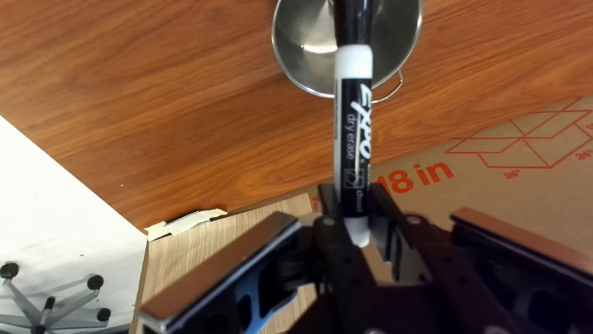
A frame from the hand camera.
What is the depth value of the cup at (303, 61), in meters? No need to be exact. 0.26 m
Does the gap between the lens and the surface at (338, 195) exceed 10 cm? Yes
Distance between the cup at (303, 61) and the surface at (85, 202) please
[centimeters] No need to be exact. 149 cm
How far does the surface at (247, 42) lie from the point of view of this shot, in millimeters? 288 mm
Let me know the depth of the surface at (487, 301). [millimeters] 77 mm
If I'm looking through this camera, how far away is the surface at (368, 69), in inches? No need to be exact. 6 in
